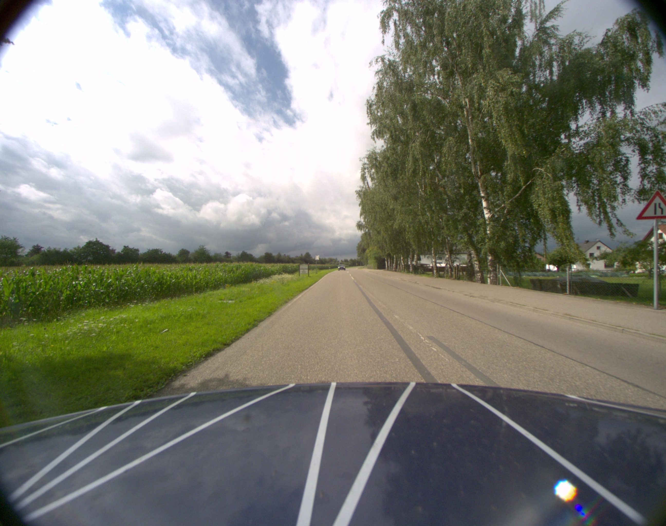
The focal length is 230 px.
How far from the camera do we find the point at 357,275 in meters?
28.2

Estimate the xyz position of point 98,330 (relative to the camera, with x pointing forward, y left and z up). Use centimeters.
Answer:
(489, 494, -135)

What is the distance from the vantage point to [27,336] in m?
5.04

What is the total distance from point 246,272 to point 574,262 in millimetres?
20848

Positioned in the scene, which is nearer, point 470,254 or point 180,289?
point 180,289

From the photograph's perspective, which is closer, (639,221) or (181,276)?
(639,221)

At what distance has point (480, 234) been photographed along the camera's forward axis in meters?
12.4

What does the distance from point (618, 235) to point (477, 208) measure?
242 inches

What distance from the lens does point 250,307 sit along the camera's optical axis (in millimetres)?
8548

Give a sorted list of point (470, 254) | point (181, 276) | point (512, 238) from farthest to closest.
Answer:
1. point (470, 254)
2. point (181, 276)
3. point (512, 238)

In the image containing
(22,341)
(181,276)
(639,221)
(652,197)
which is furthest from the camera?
(181,276)

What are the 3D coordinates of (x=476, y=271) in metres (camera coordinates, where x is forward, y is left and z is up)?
(13.88, -8.45, -0.36)

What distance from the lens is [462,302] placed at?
9.10 meters

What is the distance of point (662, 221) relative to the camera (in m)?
5.86

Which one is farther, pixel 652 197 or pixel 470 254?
pixel 470 254

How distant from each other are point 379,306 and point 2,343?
949cm

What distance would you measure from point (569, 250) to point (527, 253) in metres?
5.33

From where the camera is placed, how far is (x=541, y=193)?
889 centimetres

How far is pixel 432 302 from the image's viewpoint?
30.5ft

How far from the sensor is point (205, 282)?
15.0m

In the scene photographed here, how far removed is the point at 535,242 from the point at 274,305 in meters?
12.8

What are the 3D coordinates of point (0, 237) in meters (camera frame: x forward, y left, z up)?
(72.47, 103.38, 8.58)

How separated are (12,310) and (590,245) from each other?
9040 centimetres
